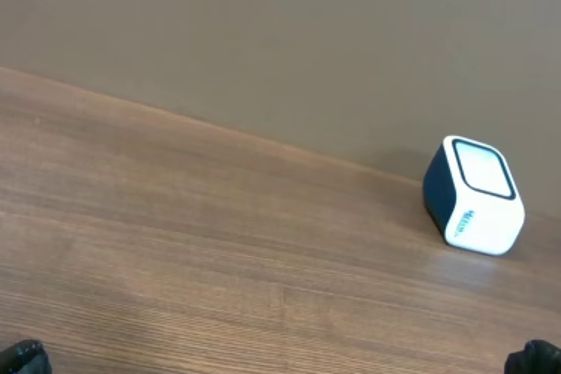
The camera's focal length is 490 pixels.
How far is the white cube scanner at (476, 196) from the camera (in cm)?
54.3
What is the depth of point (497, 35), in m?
0.580
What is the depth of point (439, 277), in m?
0.480
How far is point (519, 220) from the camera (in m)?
0.537
